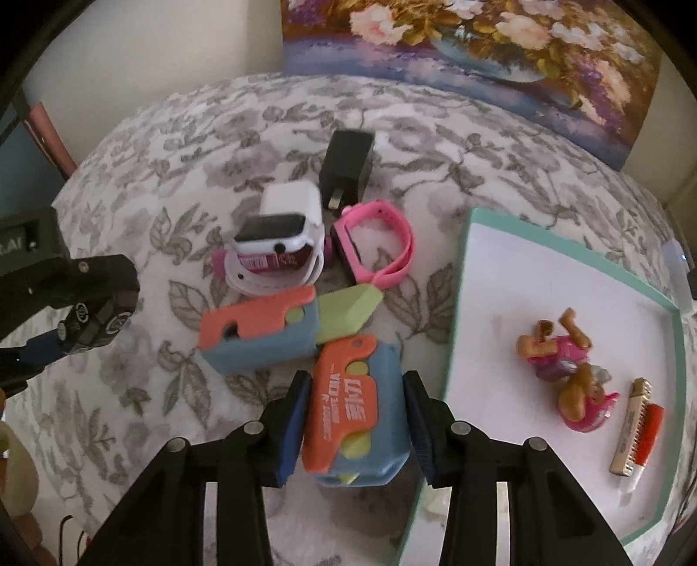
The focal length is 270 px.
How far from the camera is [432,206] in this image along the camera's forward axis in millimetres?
188

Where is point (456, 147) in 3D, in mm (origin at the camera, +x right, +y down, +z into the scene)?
(103, -158, 218)

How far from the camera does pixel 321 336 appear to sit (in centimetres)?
12.5

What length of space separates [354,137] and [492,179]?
0.132 metres

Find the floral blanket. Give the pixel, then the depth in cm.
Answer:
(183,144), 24.7 cm

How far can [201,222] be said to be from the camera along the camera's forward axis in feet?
0.625

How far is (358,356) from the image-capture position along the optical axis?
4.60 inches

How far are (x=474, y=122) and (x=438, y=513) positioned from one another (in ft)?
1.229

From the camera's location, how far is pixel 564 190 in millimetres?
204

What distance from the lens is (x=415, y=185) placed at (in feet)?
0.644

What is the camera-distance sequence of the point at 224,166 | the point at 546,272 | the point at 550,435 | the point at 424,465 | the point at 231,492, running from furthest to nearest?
the point at 224,166, the point at 546,272, the point at 550,435, the point at 424,465, the point at 231,492

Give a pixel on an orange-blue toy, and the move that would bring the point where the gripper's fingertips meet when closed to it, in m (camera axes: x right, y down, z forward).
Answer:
(355, 413), offset (0.000, 0.003, -0.037)

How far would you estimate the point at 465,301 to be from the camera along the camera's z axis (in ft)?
0.516

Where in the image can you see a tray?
(465, 278)

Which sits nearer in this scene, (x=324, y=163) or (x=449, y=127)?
(x=324, y=163)

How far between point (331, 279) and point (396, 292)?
0.135ft

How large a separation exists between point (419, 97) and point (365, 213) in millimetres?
242

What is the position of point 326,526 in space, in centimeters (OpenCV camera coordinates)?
(-1.5, 12.3, 11.2)

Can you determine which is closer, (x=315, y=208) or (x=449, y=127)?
(x=315, y=208)

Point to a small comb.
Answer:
(638, 430)

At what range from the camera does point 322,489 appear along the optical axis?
122 millimetres
